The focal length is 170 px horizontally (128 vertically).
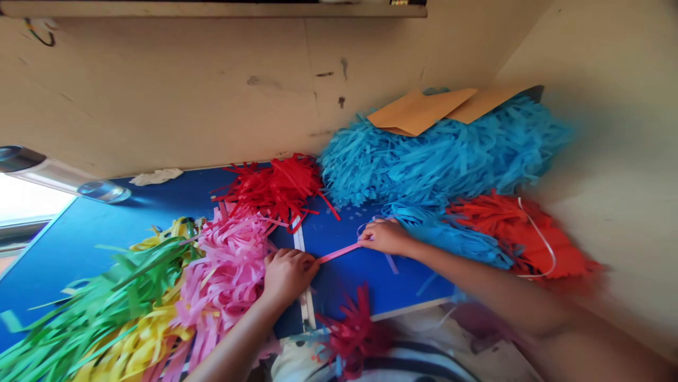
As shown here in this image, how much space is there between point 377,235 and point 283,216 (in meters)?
0.247

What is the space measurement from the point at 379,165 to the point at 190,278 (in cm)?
48.8

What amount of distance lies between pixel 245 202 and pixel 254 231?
0.124 metres

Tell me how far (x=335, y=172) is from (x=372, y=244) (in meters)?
0.255

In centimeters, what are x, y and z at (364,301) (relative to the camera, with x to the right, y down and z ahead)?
(3.9, 27.3, 31.2)

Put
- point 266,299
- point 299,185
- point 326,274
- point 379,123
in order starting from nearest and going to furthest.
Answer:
1. point 266,299
2. point 326,274
3. point 379,123
4. point 299,185

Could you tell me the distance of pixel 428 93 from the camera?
45.9 cm

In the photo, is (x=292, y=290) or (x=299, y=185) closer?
(x=292, y=290)

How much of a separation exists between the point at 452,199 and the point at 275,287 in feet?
1.529

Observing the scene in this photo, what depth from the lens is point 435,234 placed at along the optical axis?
15.43 inches

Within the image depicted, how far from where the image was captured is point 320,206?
1.522ft

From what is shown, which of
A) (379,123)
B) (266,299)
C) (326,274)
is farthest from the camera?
(379,123)

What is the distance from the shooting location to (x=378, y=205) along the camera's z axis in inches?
17.78

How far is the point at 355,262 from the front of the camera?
1.156 feet

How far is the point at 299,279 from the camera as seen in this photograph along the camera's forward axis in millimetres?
294

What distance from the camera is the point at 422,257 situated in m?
0.299

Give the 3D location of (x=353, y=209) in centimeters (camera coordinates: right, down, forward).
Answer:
(2.7, 6.8, 44.9)

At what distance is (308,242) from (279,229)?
0.087 metres

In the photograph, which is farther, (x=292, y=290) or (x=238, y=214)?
(x=238, y=214)

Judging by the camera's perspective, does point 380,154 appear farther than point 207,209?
No

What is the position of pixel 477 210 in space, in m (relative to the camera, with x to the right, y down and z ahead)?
(0.335, 0.067, 0.417)

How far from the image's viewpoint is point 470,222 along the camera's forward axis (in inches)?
16.04

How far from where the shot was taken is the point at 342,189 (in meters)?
0.461
